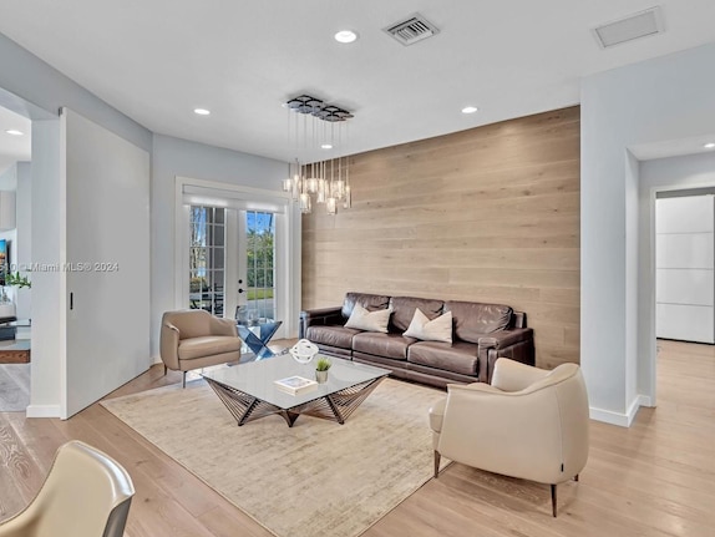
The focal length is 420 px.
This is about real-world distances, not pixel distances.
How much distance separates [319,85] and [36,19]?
206 cm

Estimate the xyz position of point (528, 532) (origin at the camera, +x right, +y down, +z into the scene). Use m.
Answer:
(0.88, 1.35, 2.16)

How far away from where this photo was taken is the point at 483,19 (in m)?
2.75

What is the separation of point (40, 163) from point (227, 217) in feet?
8.99

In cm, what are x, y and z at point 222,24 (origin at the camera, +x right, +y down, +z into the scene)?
(-90, -163, 281)

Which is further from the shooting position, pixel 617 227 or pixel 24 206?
pixel 24 206

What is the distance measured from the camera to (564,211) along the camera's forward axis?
4335 millimetres

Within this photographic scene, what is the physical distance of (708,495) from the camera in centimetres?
250

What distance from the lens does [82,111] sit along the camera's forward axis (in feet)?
12.8

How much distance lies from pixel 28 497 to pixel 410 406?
112 inches

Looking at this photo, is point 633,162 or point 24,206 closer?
point 633,162

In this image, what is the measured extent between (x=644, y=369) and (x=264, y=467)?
3513 mm

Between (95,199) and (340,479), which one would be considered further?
(95,199)

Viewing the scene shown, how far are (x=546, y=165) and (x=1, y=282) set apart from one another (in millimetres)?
9134

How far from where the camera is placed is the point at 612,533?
2145mm

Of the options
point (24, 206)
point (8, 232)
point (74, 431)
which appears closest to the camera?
point (74, 431)

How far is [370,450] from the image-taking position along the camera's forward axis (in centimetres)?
304

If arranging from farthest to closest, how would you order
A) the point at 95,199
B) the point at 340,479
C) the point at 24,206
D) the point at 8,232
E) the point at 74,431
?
1. the point at 8,232
2. the point at 24,206
3. the point at 95,199
4. the point at 74,431
5. the point at 340,479

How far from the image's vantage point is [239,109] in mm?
4435

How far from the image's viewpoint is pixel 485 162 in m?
4.97

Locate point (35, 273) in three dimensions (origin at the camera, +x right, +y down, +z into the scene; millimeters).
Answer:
(-2818, 43, 3678)

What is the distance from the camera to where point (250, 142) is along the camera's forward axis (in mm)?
5779

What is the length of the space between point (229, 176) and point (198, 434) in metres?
3.99
